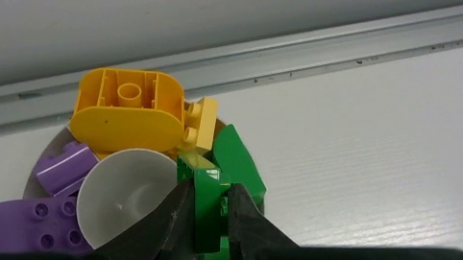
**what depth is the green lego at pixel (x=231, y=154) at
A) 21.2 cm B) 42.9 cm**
A) 21.2 cm

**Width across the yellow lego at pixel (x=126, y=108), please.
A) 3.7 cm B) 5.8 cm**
B) 5.8 cm

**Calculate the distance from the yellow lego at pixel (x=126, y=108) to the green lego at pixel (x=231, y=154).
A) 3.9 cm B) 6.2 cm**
B) 6.2 cm

